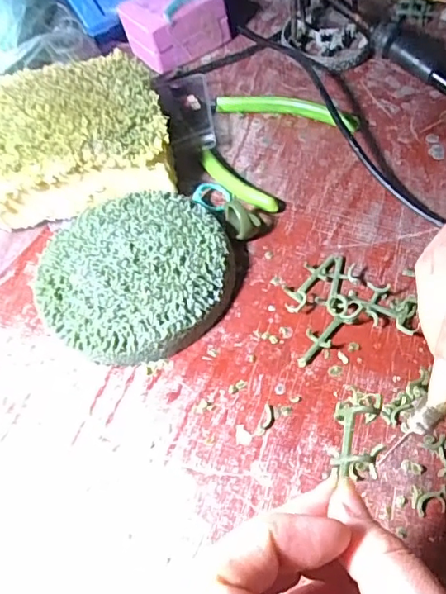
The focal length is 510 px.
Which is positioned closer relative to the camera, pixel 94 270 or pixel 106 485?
pixel 106 485

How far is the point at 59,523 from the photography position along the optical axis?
25.4 centimetres

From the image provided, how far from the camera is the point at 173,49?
399 millimetres

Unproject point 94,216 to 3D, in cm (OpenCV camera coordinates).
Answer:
(-6.8, -4.5, 31.6)

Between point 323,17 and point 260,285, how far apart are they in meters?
0.250

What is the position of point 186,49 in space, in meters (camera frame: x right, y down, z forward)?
(-0.022, -0.186, 0.405)

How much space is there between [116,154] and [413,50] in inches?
8.04

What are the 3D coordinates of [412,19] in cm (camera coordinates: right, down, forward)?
(15.5, -22.3, 39.4)

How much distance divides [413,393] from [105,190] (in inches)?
8.49

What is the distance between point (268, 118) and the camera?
36.7cm

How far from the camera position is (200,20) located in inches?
15.54

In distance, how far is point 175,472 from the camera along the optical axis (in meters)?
0.252

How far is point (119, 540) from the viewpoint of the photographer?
243 millimetres

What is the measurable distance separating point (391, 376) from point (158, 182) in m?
0.179

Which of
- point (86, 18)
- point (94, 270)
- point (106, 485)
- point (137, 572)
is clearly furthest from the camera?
point (86, 18)

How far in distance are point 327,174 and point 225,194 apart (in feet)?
0.220

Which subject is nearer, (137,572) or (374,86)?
(137,572)

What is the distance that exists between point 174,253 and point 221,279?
0.096ft

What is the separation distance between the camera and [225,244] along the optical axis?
29.5cm

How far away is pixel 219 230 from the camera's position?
0.298 meters

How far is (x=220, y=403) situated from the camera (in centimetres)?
26.3

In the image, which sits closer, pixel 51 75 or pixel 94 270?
pixel 94 270

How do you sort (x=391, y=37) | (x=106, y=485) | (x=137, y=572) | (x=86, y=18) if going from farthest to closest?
(x=86, y=18), (x=391, y=37), (x=106, y=485), (x=137, y=572)
